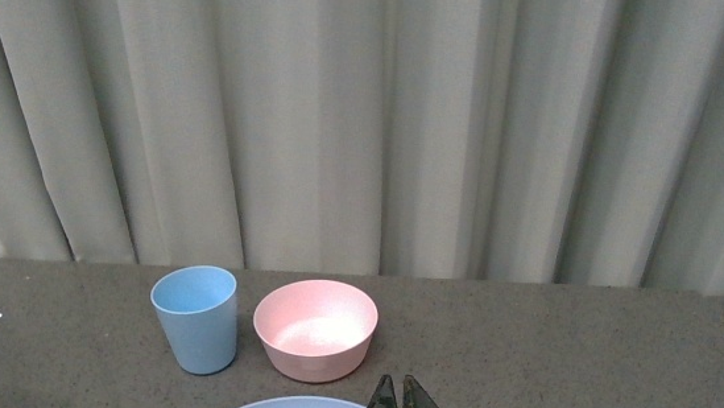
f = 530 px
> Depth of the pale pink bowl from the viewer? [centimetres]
55.5 cm
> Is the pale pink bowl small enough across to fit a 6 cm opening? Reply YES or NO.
NO
